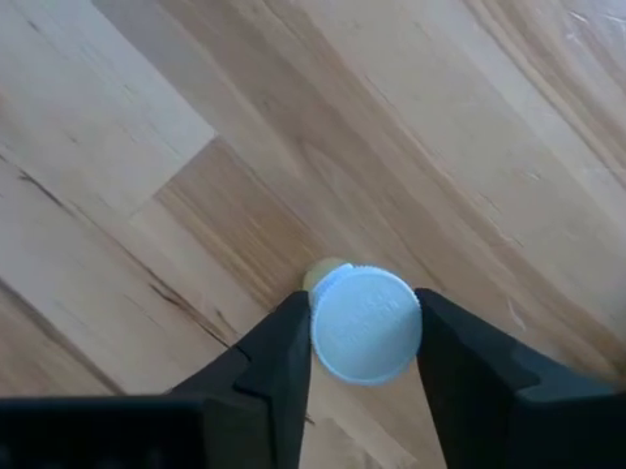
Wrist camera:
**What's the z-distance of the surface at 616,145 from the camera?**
Approx. 16.1 centimeters.

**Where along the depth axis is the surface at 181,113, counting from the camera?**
Approx. 14.9 centimeters.

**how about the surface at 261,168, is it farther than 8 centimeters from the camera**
Yes.

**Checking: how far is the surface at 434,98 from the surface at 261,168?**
Approx. 6.9 centimeters.

